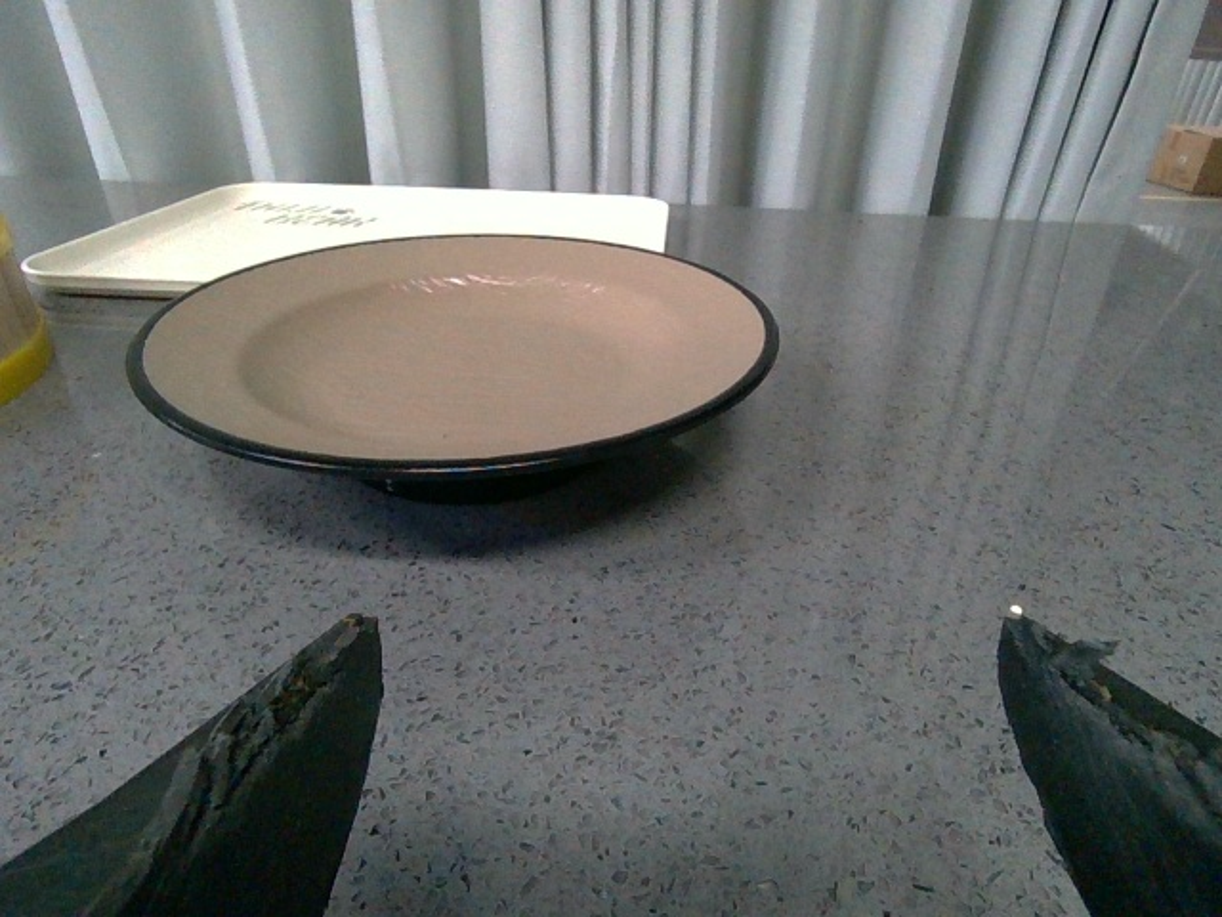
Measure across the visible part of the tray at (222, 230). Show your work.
Physical span ≈ 45.8 cm
Edge pixels: (32, 256), (649, 198)
Span in pixels = √((649 - 32)² + (256 - 198)²) = 620 px
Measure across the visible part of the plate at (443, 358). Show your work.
Physical span ≈ 20.4 cm
Edge pixels: (128, 358), (774, 358)
Span in pixels = 774 - 128 = 646 px
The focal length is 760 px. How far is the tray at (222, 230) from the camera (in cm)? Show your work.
Depth = focal length × physical span / span in pixels = 760 × 45.8 / 620 = 56.1 cm
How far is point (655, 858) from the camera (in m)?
0.153
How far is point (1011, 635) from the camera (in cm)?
9.9
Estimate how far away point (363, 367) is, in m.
0.303
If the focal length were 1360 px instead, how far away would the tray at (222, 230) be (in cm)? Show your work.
Depth = focal length × physical span / span in pixels = 1360 × 45.8 / 620 = 100.5 cm
